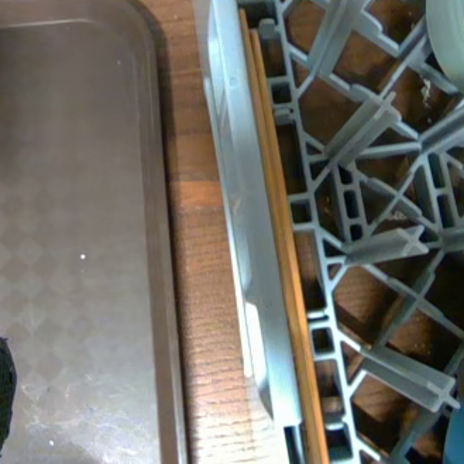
whats the distance to the brown tray located at (3, 243) from the gripper fingers

0.204 meters

